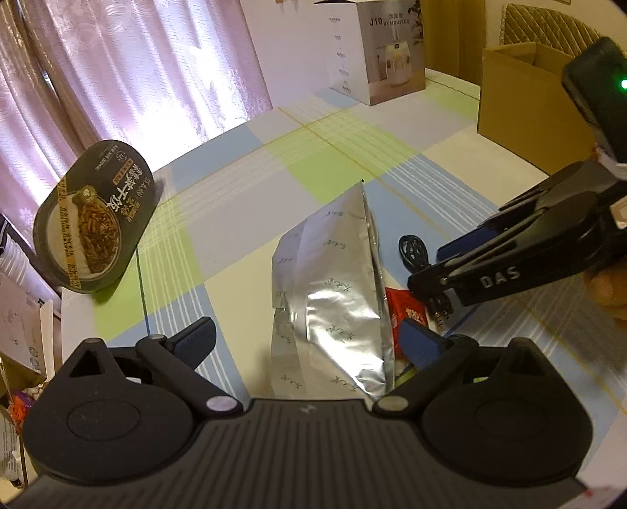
1. farther from camera: the surface at x=291, y=332 or the humidifier box at x=376, y=51? Return JSON.
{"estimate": "humidifier box at x=376, y=51"}
2. Which lies at a shorter distance from the camera: the surface at x=130, y=284 or the counter at x=352, y=156? Return JSON.
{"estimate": "surface at x=130, y=284"}
3. What is the direct line distance between the surface at x=380, y=360 and the counter at x=352, y=156 in inches? Return JSON.
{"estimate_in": 10.4}
4. Estimate how far the humidifier box at x=376, y=51 lies from the surface at x=291, y=332 in the physical scene. (Unit: inches) Return JSON.
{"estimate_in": 16.2}
5. I need to know: is the surface at x=380, y=360 nearer the camera than the surface at x=135, y=170 is? Return JSON.
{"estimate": true}
6. What's the camera's distance to the surface at x=388, y=405 in inches? Return JSON.
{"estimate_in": 2.3}
7. Camera distance of the surface at x=497, y=200 in inches? Return JSON.
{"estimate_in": 10.2}
8. From this vantage point, how far off is the surface at x=315, y=322 in inches? Return JSON.
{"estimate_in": 6.6}
